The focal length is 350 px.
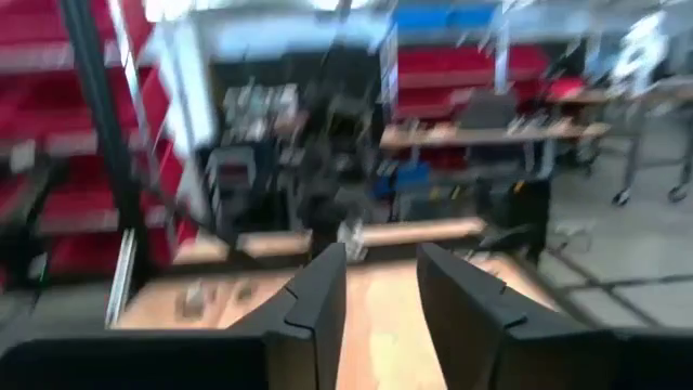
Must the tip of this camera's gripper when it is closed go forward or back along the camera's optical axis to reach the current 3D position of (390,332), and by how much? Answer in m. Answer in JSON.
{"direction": "forward", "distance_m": 0.413}

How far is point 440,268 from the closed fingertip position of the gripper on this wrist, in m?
0.026

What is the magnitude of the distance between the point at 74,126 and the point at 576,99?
406.3 centimetres

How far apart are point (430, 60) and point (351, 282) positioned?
3373 millimetres

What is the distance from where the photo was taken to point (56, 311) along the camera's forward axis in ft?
2.064

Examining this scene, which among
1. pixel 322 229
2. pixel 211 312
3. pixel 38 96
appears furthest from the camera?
pixel 38 96

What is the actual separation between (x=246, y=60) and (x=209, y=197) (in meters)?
1.381

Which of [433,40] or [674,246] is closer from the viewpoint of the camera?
[674,246]

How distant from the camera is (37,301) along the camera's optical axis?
2.218 feet

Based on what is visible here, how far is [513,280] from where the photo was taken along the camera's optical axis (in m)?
0.631

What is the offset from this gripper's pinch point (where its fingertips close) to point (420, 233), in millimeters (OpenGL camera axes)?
(162, -69, -729)

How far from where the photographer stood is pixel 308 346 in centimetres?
5.5

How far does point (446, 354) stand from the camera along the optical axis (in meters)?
0.081

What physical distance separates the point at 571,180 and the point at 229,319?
445.2cm

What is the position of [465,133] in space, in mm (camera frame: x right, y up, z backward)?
(994, 537, -2984)

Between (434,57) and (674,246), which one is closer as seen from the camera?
(674,246)

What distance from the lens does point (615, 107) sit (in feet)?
10.427

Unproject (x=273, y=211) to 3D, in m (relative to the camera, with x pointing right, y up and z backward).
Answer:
(-0.599, -0.120, -2.799)

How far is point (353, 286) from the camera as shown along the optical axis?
25.69 inches

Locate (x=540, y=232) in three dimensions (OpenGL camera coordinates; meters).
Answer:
(1.362, -0.252, -2.469)

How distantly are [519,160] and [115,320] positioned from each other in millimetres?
3412

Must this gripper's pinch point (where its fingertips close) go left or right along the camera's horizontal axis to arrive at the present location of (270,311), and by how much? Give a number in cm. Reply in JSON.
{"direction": "left", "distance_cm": 2.5}

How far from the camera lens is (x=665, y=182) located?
11.971 ft

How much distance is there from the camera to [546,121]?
3038 millimetres

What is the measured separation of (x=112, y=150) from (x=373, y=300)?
0.523 meters

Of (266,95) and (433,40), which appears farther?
(433,40)

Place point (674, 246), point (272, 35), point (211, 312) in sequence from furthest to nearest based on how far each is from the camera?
point (272, 35), point (674, 246), point (211, 312)
